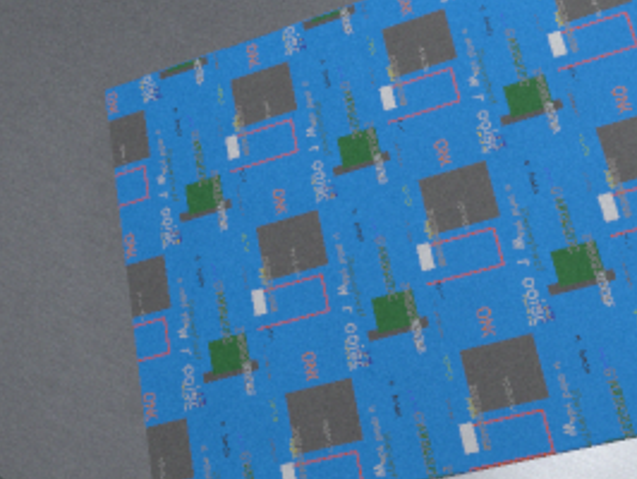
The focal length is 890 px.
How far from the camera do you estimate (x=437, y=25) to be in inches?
11.91

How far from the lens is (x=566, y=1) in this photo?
0.291 m

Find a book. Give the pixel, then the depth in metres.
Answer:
[516, 216], 0.277 metres

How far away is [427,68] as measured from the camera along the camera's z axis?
0.300 metres

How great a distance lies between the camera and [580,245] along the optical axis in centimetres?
26.9

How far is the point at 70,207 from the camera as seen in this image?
34.7 centimetres
